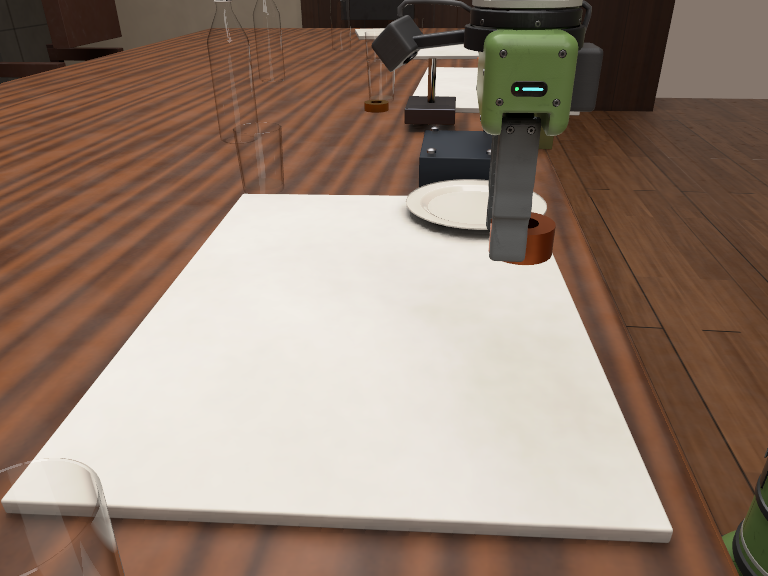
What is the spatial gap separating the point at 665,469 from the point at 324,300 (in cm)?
32.1

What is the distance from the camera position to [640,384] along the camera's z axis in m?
0.474

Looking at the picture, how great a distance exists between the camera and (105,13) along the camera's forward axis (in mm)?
2964

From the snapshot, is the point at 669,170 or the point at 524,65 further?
the point at 669,170

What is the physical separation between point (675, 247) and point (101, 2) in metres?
2.921

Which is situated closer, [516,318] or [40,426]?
[40,426]

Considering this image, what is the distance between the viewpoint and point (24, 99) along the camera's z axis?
151.6 cm

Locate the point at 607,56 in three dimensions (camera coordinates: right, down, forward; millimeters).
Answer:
(1721, -1782, 4580)

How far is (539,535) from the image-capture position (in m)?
0.347

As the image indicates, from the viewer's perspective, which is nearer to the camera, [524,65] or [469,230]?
[524,65]

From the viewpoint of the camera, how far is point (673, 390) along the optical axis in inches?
65.51

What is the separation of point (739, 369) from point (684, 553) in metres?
1.658

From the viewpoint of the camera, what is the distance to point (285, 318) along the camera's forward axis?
1.785 feet

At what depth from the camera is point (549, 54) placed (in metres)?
0.307

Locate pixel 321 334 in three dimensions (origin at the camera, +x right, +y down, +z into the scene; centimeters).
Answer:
(-5.5, 4.1, 52.0)

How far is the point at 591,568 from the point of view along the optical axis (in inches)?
13.02

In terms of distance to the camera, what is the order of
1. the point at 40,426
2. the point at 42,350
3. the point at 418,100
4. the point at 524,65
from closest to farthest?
1. the point at 524,65
2. the point at 40,426
3. the point at 42,350
4. the point at 418,100

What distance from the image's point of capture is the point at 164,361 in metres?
0.487

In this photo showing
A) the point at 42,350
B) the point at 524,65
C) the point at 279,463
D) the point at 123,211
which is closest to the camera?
the point at 524,65

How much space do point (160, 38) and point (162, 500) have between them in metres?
5.332

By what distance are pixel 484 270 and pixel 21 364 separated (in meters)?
0.439

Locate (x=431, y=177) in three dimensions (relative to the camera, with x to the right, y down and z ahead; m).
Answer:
(0.070, -0.162, 0.873)

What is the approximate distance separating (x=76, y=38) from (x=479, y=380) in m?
2.993
